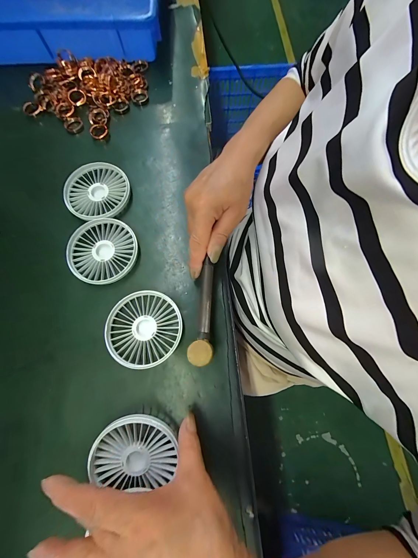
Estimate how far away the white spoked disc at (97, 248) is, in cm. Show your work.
Endpoints: (65, 251), (138, 251)
Physical size ≈ 9.5 cm
Size in pixels = 138 - 65 = 73 px
Focal length ≈ 230 px
Depth = focal length * physical size / size in pixels = 230 * 9.5 / 73 = 29.9 cm
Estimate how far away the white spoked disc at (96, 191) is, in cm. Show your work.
Endpoints: (63, 191), (130, 191)
Physical size ≈ 9.5 cm
Size in pixels = 130 - 63 = 67 px
Depth = focal length * physical size / size in pixels = 230 * 9.5 / 67 = 32.6 cm
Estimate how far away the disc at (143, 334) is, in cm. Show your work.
Endpoints: (104, 328), (183, 328)
Physical size ≈ 9.4 cm
Size in pixels = 183 - 104 = 79 px
Depth = focal length * physical size / size in pixels = 230 * 9.4 / 79 = 27.4 cm
